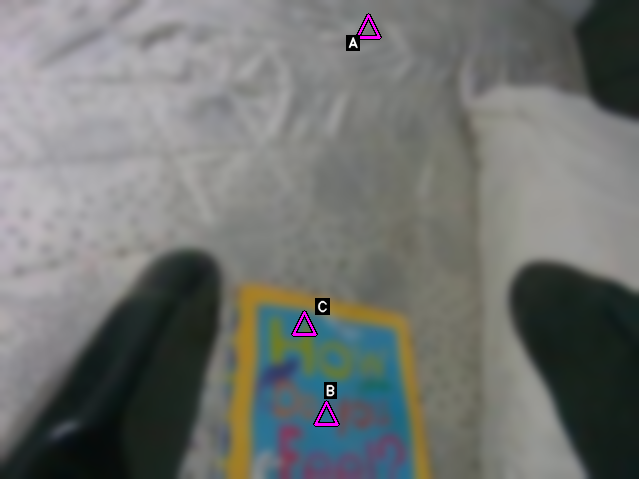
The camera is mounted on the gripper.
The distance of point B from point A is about 26.1 in.
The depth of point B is 14.2 in.
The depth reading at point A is 31.5 in.
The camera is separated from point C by 15.7 in.
